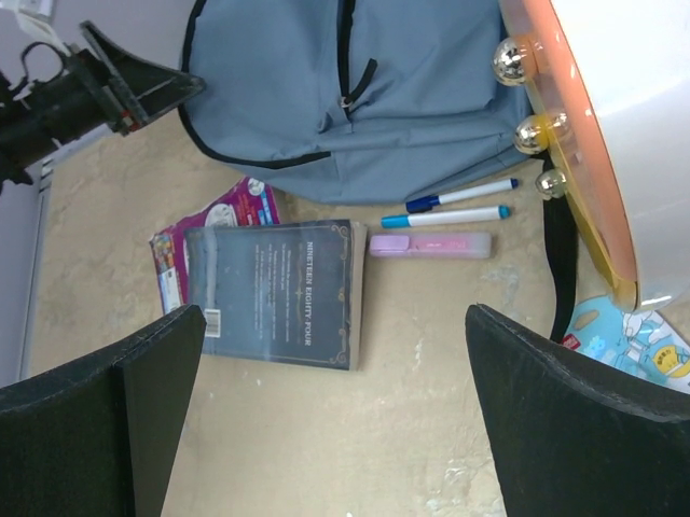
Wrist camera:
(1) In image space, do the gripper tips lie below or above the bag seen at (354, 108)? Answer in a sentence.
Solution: In the picture, the gripper tips are below the bag seen at (354, 108).
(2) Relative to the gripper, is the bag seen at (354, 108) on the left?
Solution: no
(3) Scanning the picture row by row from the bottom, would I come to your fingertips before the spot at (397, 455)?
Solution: No.
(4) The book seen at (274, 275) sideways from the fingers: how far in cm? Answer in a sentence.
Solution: The lateral offset of the book seen at (274, 275) from the gripper fingertips is 6.5 cm left.
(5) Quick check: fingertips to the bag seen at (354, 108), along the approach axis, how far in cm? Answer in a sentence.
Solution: The fingertips would come level with the bag seen at (354, 108) after a forward move of 31.5 cm.
